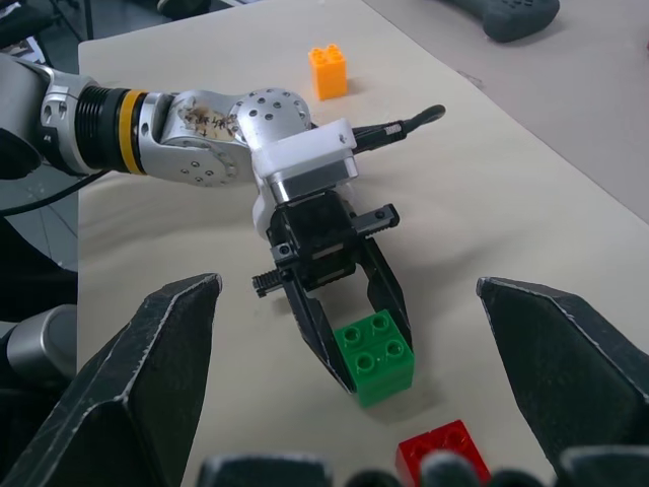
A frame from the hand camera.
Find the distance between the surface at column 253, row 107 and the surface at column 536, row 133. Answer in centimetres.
24.6 cm

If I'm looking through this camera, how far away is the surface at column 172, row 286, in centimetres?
8.2 cm

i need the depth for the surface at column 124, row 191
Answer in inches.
13.4 in

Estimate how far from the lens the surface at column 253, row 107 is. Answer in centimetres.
25.5 cm

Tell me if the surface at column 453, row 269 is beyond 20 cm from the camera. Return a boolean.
True

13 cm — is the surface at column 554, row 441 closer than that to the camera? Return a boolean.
True

